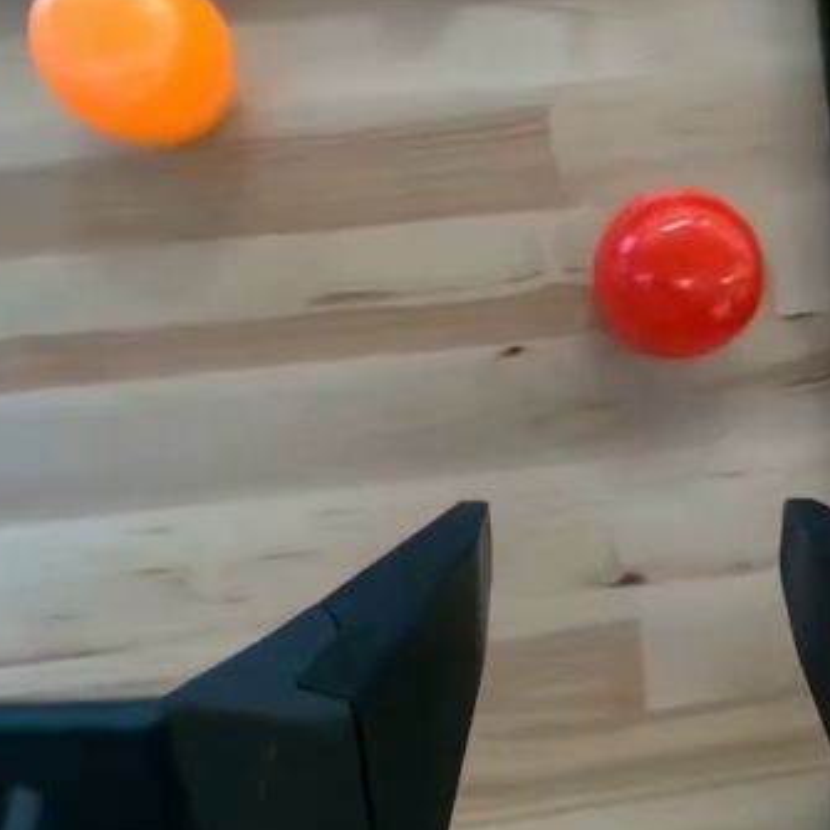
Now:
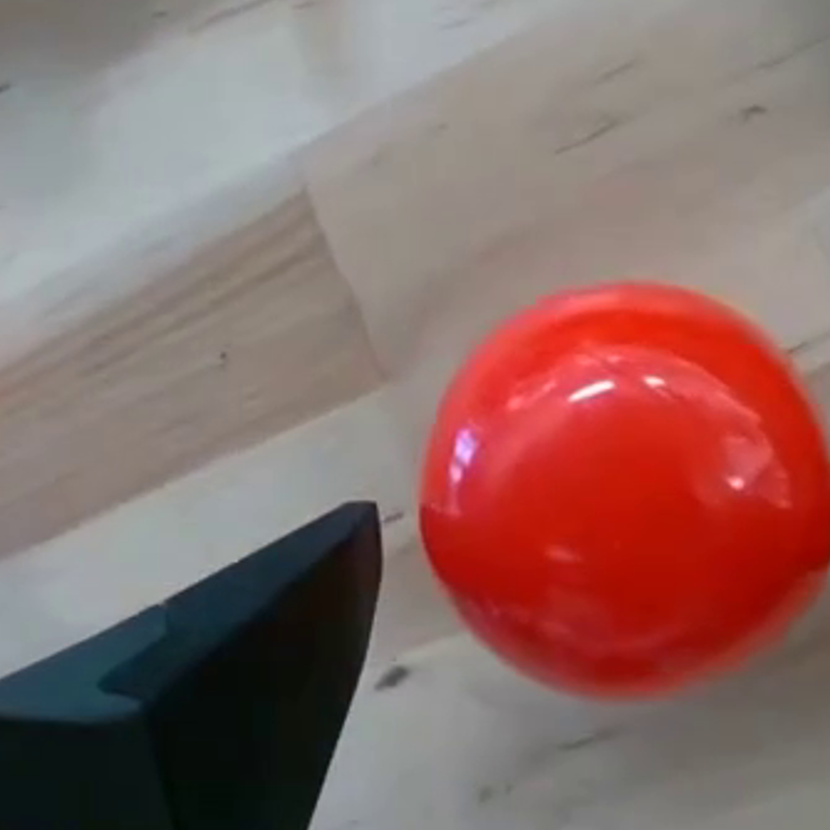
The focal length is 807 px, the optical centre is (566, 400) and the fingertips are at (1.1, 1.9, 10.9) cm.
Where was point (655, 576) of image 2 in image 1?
[697, 296]
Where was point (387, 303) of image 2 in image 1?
[572, 171]
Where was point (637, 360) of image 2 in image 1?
[714, 217]
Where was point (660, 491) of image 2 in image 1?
[709, 266]
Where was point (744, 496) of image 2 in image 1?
[735, 279]
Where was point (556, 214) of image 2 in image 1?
[661, 160]
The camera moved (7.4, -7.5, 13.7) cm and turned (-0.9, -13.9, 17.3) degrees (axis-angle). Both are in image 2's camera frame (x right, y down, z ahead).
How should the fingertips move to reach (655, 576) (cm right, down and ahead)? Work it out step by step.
Match in image 1: (697, 296)
Lens distortion: small
Corrected for the turn = (697, 296) rotated by (0.9, 13.9, -17.3) degrees = (865, 208)
Shift in y = 208 - 576 = -368 px
Pixels from centre = 208 - 400 = -192 px
Depth = (focal length * move down - pixels from centre * move ahead) / shift = (807 * (-7.5) - (-192) * 13.7) / (-368) = (-6052.5 - (-2630.4)) / (-368) = -3422.1 / (-368) = 9.3 cm
Right of the camera = (x - centre x) * depth / focal length = (655 - 566) * 9.3 / 807 = 1.0 cm
Down from the camera = (y - centre y) * depth / focal length = (576 - 400) * 9.3 / 807 = 2.0 cm
Offset = (right, down, depth) - fingertips = (1.0, 2.0, 9.3) - (1.1, 1.9, 10.9) = (-0.1, 0.1, -1.6) cm
Between the fingers? yes
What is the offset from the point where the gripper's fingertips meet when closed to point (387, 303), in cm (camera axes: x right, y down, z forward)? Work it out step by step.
Match in image 1: (572, 171)
Lens distortion: small
Corrected for the turn = (572, 171) rotated by (0.9, 13.9, -17.3) degrees = (696, 131)
Shift in x = 696 - 387 = 309 px
Pixels from centre = 696 - 566 = 130 px
Depth = (focal length * move right - pixels from centre * move ahead) / shift = (807 * 7.4 - 130 * 13.7) / 309 = (5971.8 - 1781) / 309 = 4190.8 / 309 = 13.6 cm
Right of the camera = (x - centre x) * depth / focal length = (387 - 566) * 13.6 / 807 = -3.0 cm
Down from the camera = (y - centre y) * depth / focal length = (303 - 400) * 13.6 / 807 = -1.6 cm
Offset = (right, down, depth) - fingertips = (-3.0, -1.6, 13.6) - (1.1, 1.9, 10.9) = (-4.1, -3.5, 2.7) cm
Between the fingers? no
